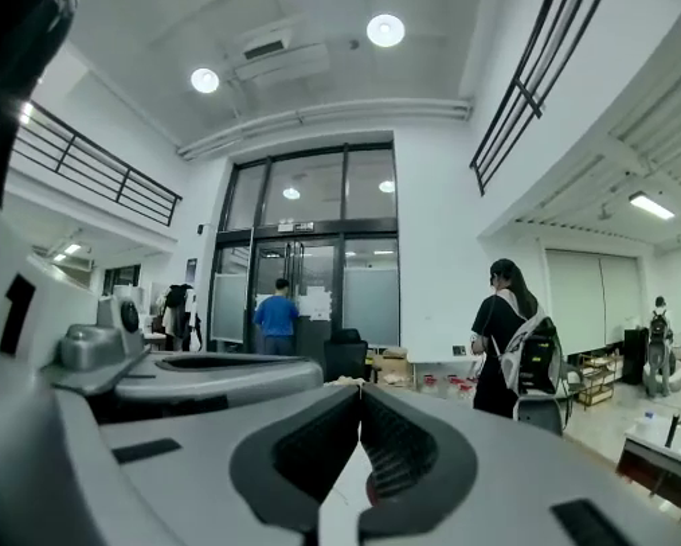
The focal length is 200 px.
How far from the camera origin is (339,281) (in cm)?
321.3

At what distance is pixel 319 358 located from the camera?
3036mm

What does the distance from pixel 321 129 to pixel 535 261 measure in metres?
4.428

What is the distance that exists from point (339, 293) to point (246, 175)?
11.311ft

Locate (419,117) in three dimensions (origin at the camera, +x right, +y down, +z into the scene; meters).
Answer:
(1.392, -2.929, 3.123)

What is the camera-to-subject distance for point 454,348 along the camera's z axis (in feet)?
6.733

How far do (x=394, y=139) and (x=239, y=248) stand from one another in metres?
3.540

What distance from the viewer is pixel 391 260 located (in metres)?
3.121

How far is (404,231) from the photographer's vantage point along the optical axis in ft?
9.357

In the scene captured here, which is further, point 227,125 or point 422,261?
point 227,125

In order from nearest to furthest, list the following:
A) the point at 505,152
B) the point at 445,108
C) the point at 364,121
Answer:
1. the point at 505,152
2. the point at 445,108
3. the point at 364,121

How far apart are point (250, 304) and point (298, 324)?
1.034m

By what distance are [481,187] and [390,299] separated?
7.516ft

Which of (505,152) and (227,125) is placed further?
(227,125)

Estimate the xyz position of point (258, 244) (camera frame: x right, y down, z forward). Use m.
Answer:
(-1.537, -0.548, 3.723)

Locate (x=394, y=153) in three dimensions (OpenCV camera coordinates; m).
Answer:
(0.953, -2.234, 3.427)

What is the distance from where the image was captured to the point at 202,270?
356.5cm

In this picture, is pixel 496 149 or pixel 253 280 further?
pixel 253 280

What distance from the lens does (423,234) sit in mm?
2781

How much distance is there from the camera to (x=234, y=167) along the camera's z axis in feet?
13.901

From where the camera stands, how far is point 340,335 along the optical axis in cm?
237.6

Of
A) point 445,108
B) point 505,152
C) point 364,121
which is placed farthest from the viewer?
point 364,121

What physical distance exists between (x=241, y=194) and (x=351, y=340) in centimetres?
385.3
